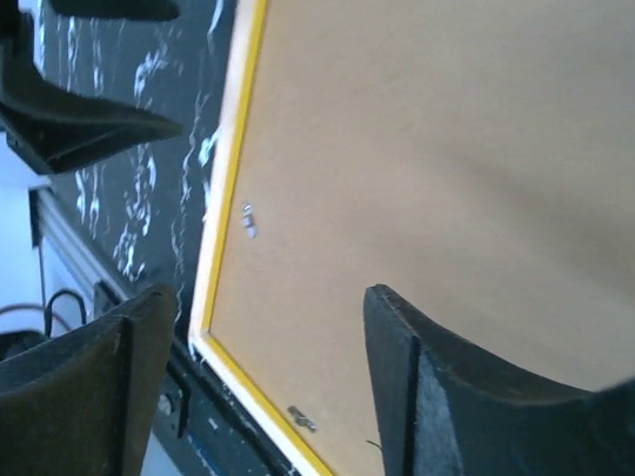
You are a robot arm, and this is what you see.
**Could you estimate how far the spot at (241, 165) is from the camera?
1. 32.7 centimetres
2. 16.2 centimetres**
1

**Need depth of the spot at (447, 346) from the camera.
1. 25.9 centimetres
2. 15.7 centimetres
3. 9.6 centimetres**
3

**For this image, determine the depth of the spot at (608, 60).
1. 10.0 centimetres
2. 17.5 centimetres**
2

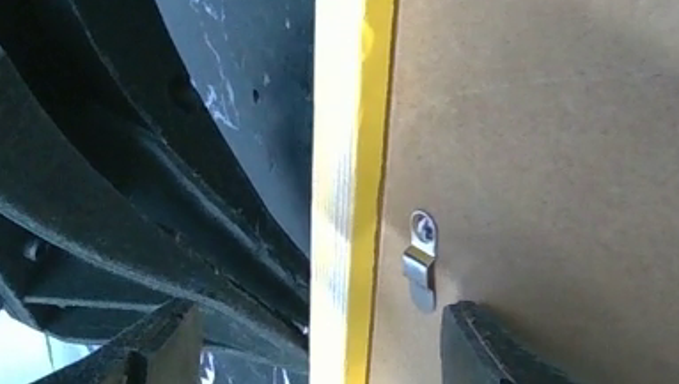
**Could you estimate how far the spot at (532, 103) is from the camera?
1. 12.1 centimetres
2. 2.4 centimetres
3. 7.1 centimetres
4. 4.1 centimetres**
1

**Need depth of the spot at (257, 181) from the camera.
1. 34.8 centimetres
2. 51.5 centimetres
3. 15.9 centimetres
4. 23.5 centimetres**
4

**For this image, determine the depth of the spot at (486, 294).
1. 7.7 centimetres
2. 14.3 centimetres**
2

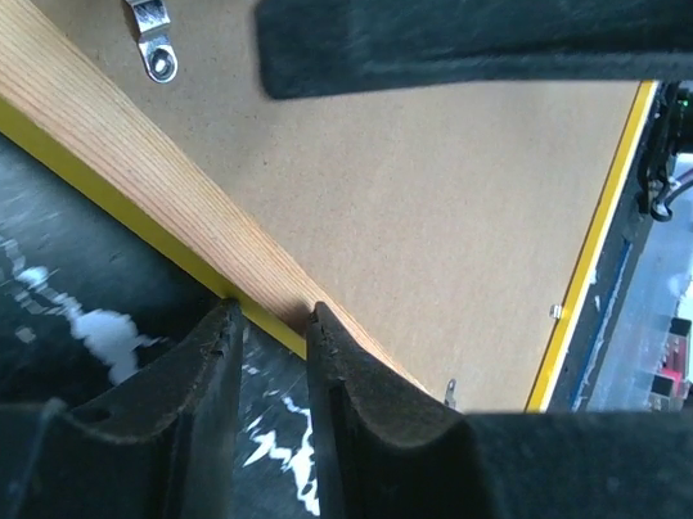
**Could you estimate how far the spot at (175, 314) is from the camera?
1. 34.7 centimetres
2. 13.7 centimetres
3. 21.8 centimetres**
2

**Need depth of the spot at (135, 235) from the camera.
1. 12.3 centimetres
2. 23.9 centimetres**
1

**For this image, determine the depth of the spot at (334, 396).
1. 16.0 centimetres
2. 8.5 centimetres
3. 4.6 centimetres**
2

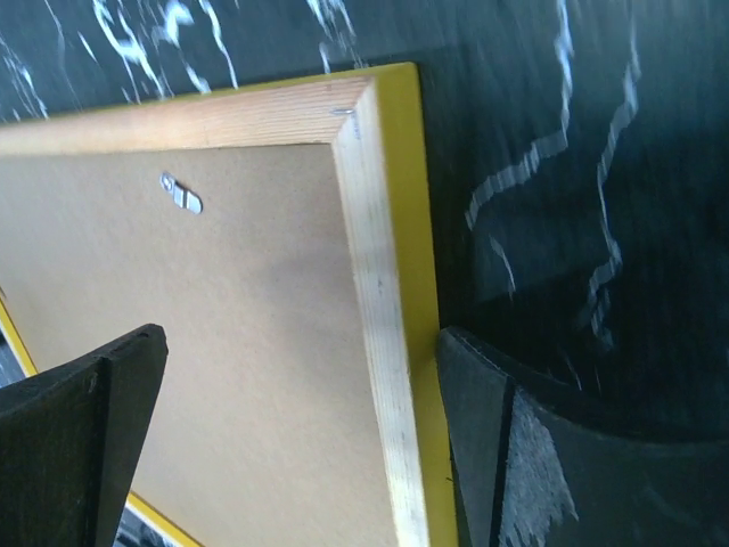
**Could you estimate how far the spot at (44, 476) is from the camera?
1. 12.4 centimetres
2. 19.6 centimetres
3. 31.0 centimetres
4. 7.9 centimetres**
4

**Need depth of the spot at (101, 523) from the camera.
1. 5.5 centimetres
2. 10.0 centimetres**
2

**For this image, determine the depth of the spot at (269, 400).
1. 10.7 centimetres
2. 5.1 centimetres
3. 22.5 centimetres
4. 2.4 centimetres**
3

